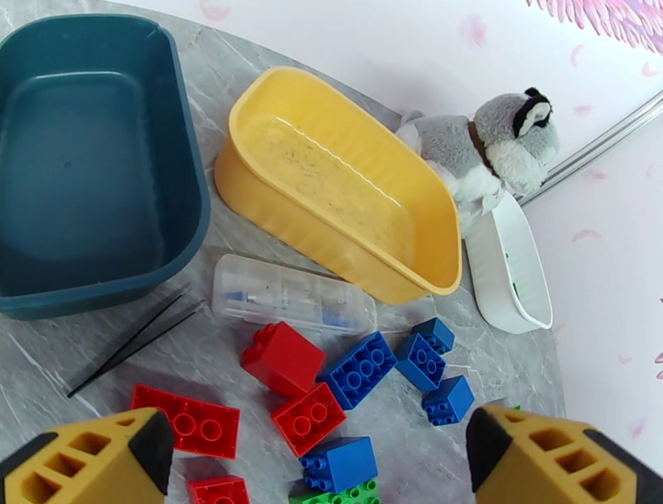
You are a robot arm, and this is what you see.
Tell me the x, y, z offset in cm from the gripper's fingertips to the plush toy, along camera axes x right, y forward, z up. [18.1, 24.1, 17.7]
